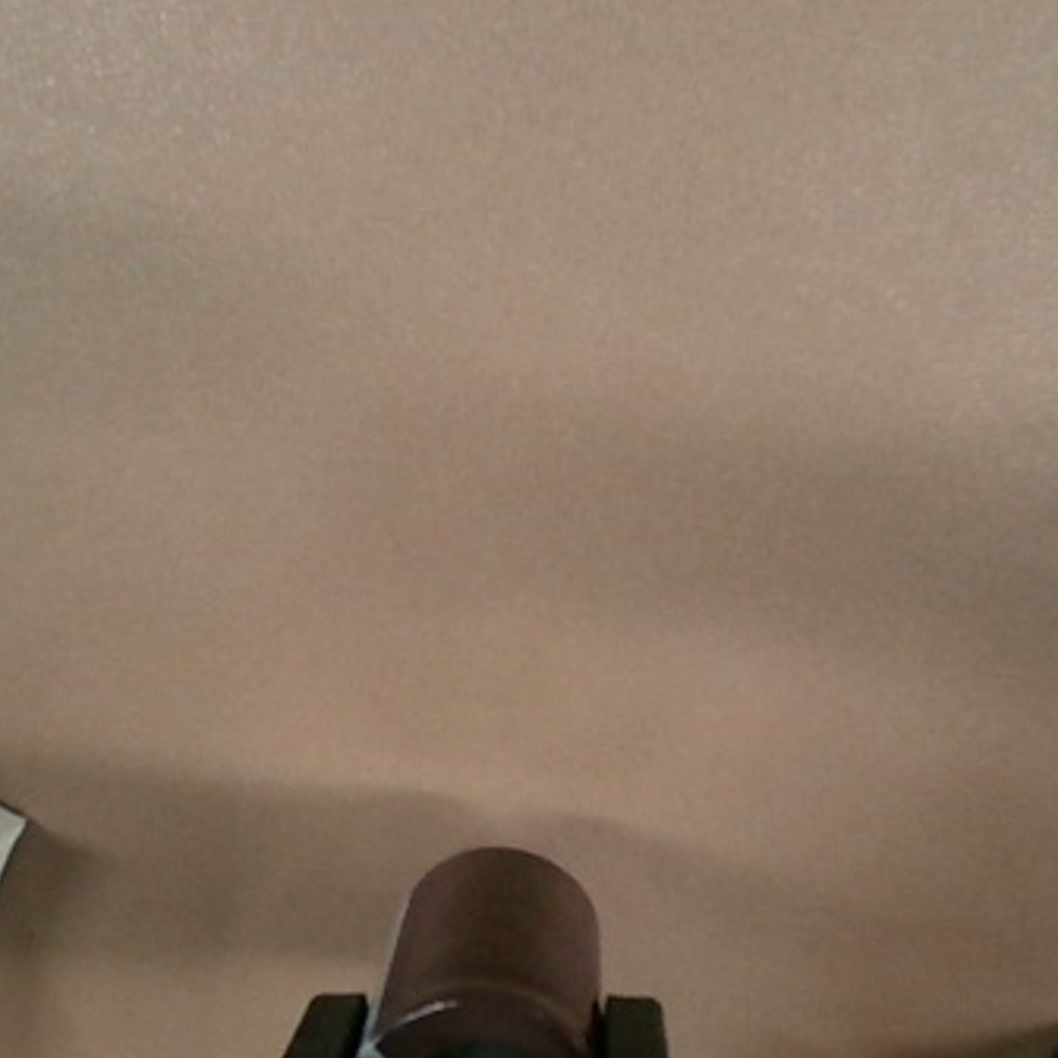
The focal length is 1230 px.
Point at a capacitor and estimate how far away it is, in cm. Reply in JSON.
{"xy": [489, 1034], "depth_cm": 13.7}
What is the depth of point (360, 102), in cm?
16.3
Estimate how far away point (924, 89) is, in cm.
16.5
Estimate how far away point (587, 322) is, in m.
0.174
